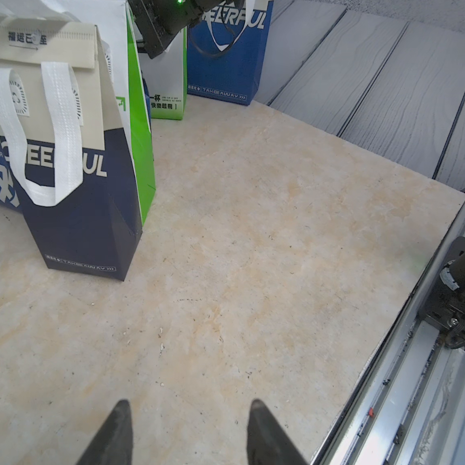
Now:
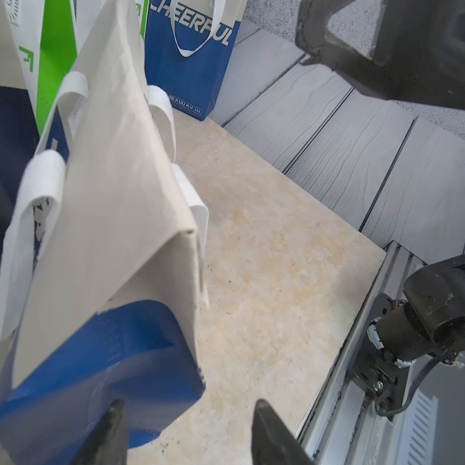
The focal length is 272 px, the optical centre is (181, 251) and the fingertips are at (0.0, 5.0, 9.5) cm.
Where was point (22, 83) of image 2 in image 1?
[121, 123]
